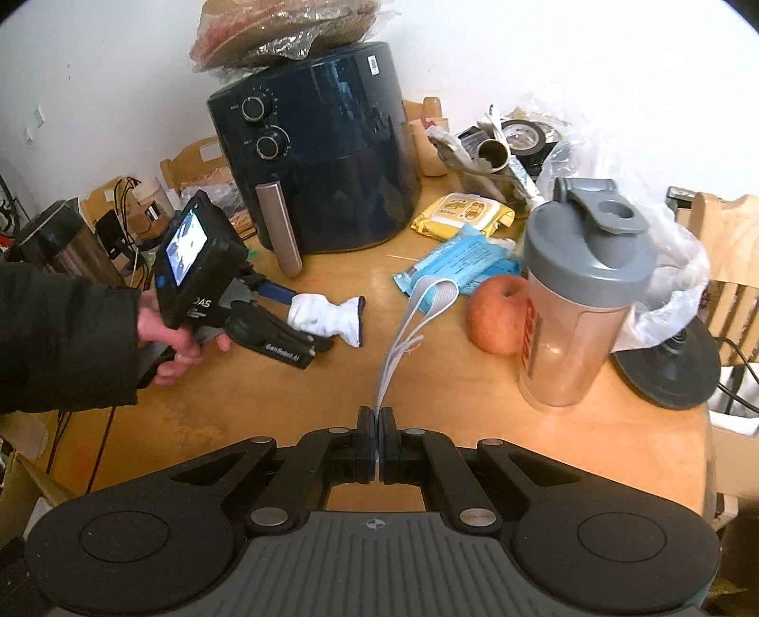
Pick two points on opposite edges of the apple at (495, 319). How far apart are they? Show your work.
True size ~ 7.6 cm
Endpoints: (490, 354), (503, 274)
Apparent size = sqrt((503 - 490)**2 + (354 - 274)**2) = 81 px
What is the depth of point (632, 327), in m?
0.223
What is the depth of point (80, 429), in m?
0.381
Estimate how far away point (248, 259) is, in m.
0.540
